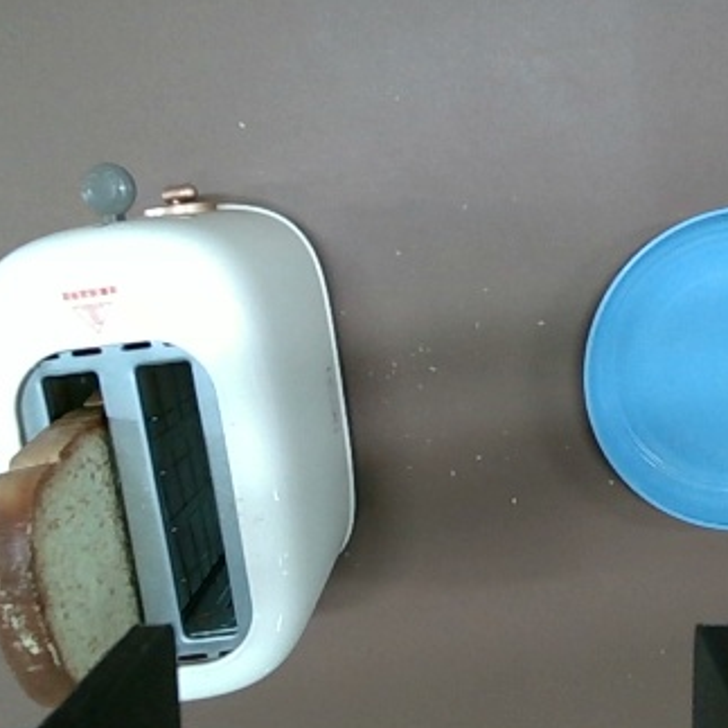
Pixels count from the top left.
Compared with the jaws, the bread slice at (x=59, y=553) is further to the left in the image.
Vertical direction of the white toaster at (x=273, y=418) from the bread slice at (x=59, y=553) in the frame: up
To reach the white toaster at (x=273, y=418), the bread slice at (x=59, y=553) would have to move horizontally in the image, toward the right.
